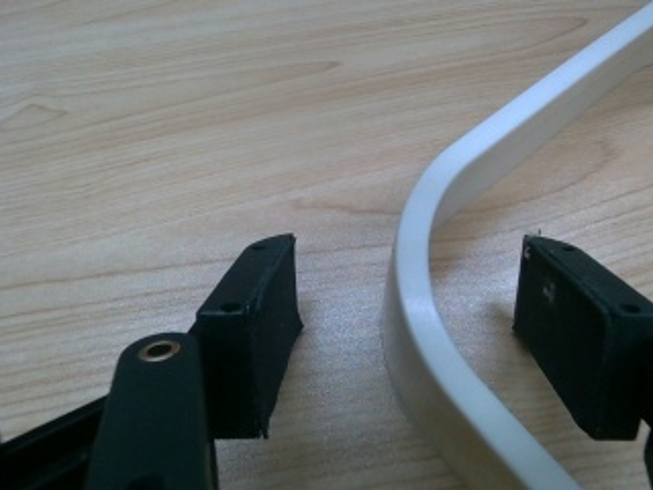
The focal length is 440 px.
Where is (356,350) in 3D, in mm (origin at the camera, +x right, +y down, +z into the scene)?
(7, 25, 104)

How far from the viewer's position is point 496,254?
0.11m

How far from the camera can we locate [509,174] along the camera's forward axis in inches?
5.00

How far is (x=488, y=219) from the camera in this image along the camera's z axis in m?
0.12

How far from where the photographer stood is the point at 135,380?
6.1 centimetres

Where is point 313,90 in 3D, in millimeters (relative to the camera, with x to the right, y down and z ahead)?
(-4, -52, 151)

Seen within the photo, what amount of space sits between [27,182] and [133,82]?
4.8cm

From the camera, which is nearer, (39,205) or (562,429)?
(562,429)

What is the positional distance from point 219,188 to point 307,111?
0.04m

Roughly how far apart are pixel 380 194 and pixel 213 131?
58mm

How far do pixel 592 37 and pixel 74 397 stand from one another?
199 mm

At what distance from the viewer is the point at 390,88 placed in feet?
0.49

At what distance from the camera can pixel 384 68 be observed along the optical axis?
0.506 ft

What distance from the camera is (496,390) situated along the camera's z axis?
9.7 cm

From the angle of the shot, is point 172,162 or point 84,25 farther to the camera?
point 84,25

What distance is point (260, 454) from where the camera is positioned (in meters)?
0.10

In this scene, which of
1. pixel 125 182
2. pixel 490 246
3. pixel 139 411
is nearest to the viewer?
pixel 139 411

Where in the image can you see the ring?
(441, 205)
